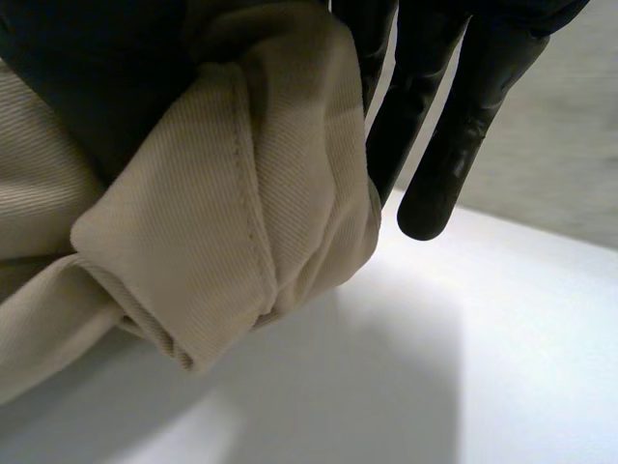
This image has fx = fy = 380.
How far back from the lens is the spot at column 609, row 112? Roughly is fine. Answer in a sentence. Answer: Relative to the camera, the spot at column 609, row 112 sits at a depth of 0.45 m.
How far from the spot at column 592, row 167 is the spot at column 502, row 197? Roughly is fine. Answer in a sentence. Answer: As the crow flies, the spot at column 502, row 197 to the spot at column 592, row 167 is 0.11 m.
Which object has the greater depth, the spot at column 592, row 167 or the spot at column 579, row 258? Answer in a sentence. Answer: When the spot at column 592, row 167 and the spot at column 579, row 258 are compared by camera distance, the farther is the spot at column 592, row 167.
